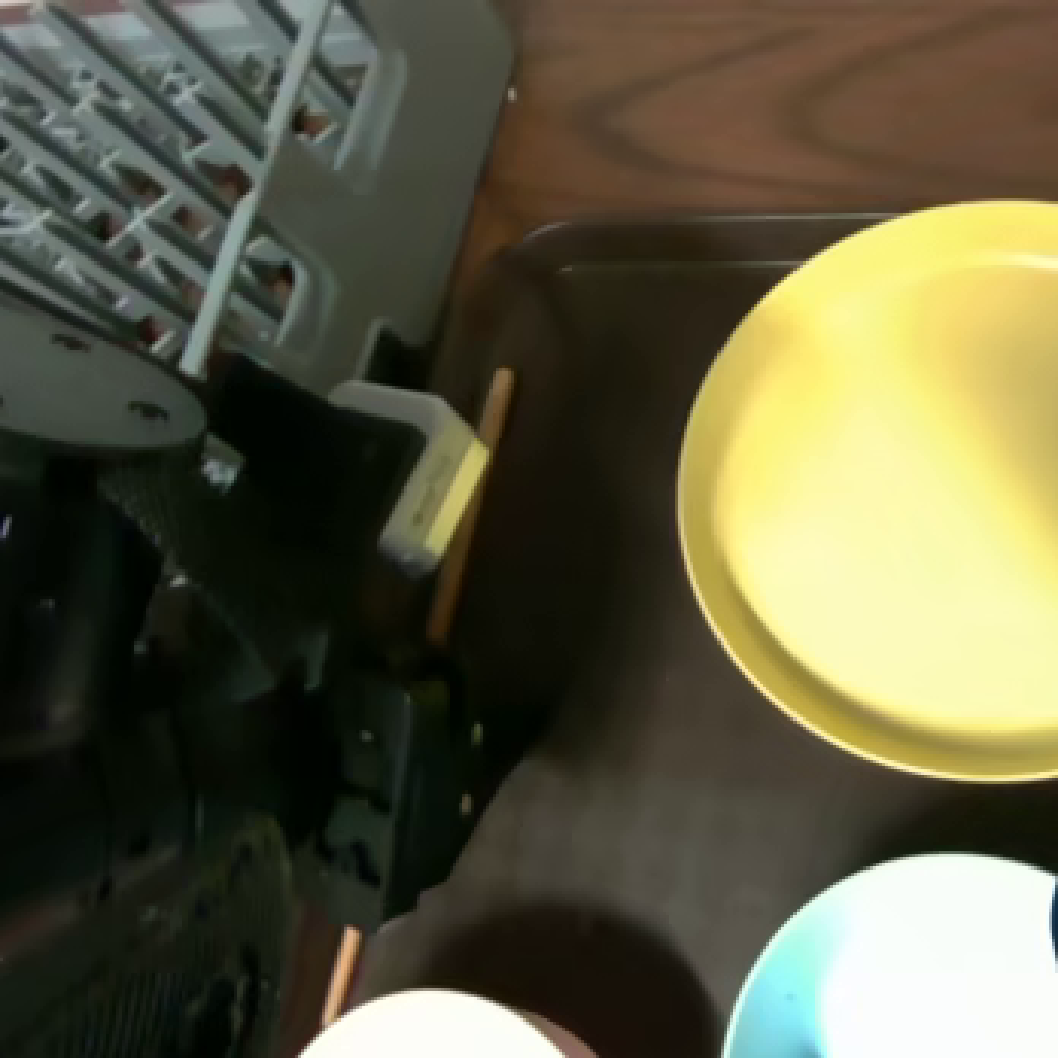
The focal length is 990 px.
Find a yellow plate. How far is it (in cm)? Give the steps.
Location: (1004, 481)
Opposite edges: (1003, 202), (1003, 779)
Apparent size = 779 - 202 = 577 px
Actual size ~ 18.3 cm
Distance from the camera = focal length * actual size / apparent size = 990 * 18.3 / 577 = 31.4 cm
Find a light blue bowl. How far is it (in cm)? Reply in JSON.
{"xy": [901, 989], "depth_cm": 27.4}
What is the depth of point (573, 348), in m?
0.378
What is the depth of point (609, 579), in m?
0.345
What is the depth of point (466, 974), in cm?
31.9
